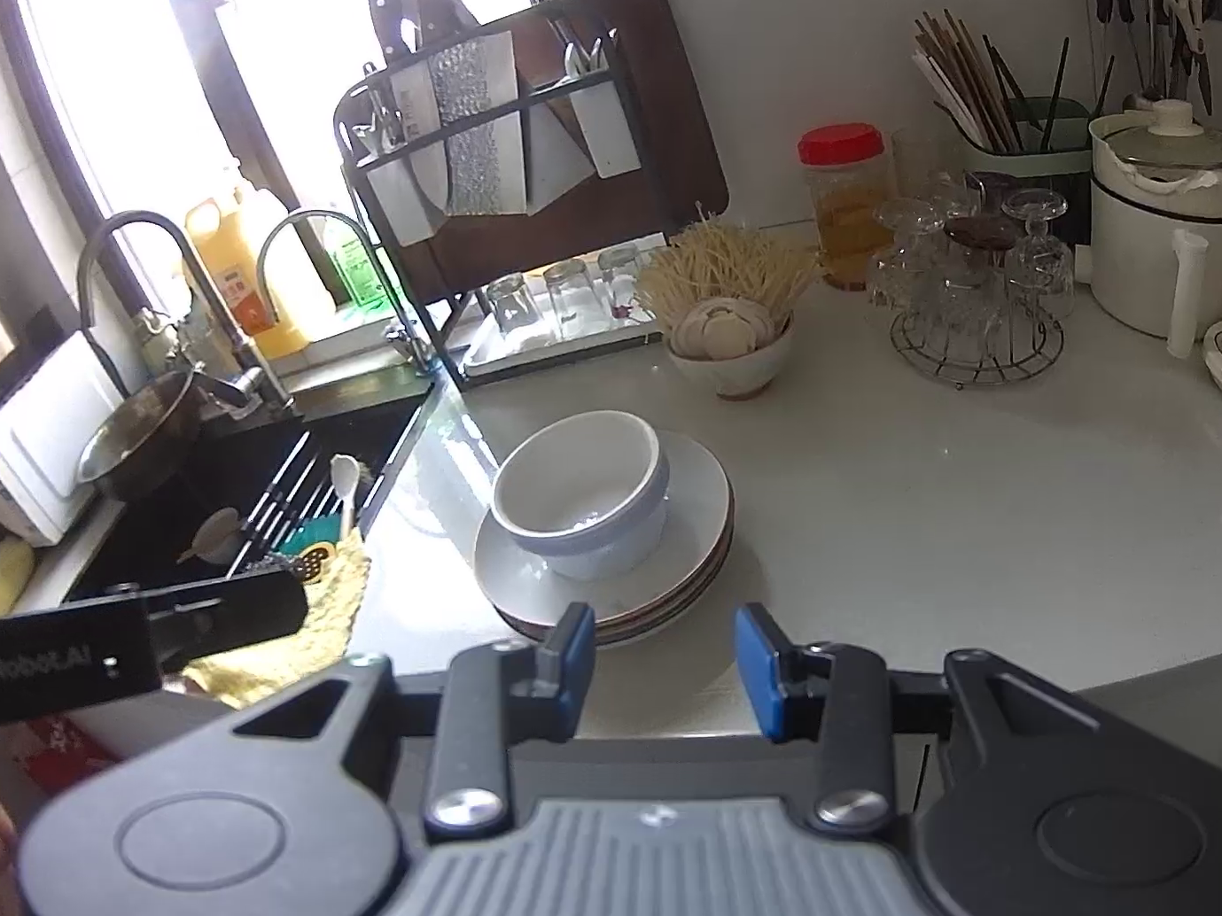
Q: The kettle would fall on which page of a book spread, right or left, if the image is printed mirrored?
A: left
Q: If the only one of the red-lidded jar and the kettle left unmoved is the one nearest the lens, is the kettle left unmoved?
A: yes
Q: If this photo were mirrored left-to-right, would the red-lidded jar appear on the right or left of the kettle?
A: right
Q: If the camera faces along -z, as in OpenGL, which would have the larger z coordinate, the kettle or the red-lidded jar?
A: the kettle
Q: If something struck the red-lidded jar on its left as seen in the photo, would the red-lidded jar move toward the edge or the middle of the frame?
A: the edge
